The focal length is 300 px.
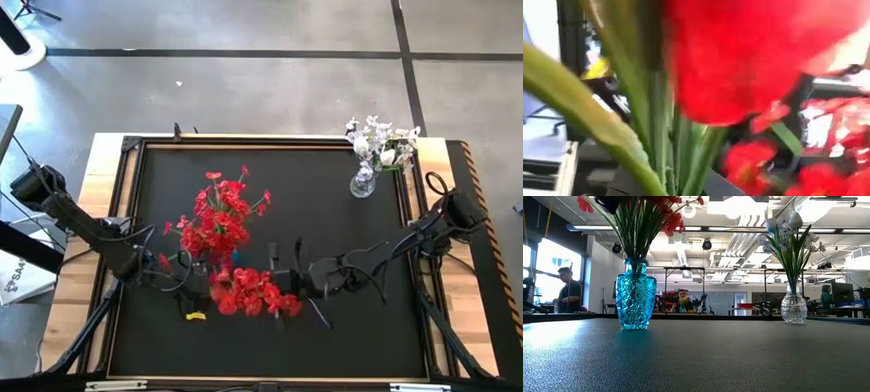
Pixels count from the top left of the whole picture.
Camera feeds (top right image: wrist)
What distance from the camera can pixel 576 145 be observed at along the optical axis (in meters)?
0.494

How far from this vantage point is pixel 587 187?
515 millimetres

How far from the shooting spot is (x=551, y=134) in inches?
101.76

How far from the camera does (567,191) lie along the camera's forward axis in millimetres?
473

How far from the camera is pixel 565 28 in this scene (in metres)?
0.444
